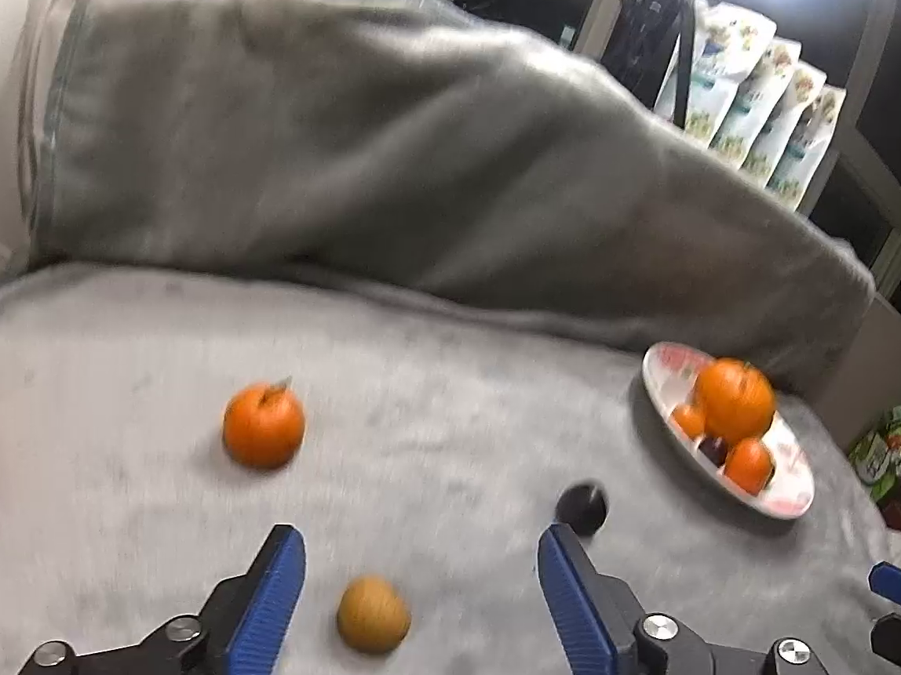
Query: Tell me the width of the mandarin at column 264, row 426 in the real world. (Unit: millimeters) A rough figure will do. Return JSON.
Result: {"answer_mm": 38}
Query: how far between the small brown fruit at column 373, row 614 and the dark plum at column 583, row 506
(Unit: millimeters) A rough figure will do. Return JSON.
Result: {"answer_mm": 120}
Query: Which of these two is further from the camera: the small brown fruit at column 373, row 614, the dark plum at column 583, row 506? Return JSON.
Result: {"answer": "dark plum"}
